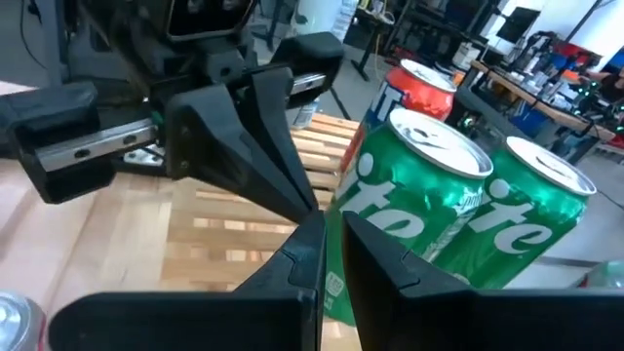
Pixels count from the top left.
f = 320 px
[request] Depth estimate for the point at (556, 274), please.
[reply] Approximately 2173 millimeters.
[request] Is the point at (305, 144) set back farther from the camera than the point at (271, 108)? Return a boolean.
[reply] true
[request] What's the camera's distance to the point at (566, 238)?
[reply] I'd say 2670 millimeters.
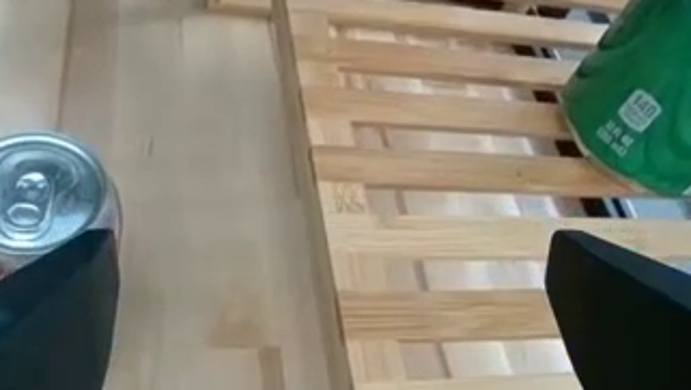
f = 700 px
[request] Depth estimate for the point at (412, 147), please.
[reply] Approximately 260 millimeters.
[request] Is the point at (248, 72) set back farther from the camera than the point at (74, 294)? Return a boolean.
[reply] true
[request] What's the camera's distance to the point at (349, 363)?
[reply] I'd say 196 millimeters.
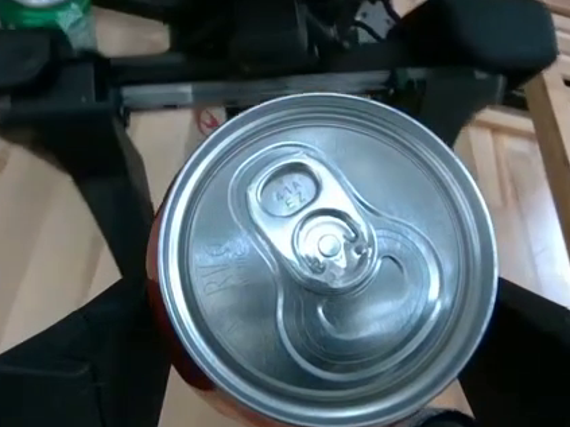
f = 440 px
[request] Depth estimate for the point at (328, 138), please.
[reply] Approximately 74 millimeters.
[request] Is the point at (563, 344) set back farther from the camera than the point at (473, 14)? Return a boolean.
[reply] false
[request] What's the camera's distance to the point at (73, 352)?
[reply] I'd say 62 millimeters.
